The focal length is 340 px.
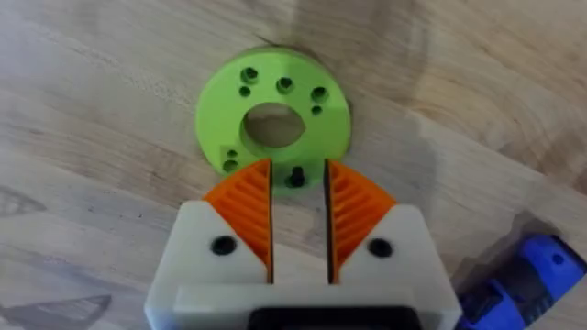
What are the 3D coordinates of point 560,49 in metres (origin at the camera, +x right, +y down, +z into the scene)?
(0.146, -0.061, 0.186)

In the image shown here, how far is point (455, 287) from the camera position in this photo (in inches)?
11.24

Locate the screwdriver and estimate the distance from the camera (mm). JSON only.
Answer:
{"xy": [519, 280], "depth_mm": 240}

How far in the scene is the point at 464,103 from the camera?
0.202 metres

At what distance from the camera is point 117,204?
0.241 metres

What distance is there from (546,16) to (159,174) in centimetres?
24.7

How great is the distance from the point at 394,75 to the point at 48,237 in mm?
278

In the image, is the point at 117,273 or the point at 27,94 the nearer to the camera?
the point at 27,94

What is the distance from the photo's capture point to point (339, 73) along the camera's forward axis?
0.192 m

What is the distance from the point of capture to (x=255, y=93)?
17.7cm

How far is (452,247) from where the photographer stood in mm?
262

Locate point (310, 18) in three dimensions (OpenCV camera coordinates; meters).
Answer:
(0.007, -0.075, 0.178)

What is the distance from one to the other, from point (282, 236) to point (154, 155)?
0.357ft

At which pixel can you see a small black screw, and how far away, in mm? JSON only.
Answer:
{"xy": [297, 176], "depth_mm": 212}

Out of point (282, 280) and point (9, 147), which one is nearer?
point (9, 147)

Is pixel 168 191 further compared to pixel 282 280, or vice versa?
pixel 282 280

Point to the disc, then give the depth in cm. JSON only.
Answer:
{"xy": [271, 123], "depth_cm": 20.6}

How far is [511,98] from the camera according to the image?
200 mm

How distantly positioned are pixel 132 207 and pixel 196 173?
0.059 metres

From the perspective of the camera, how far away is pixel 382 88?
19.7 cm
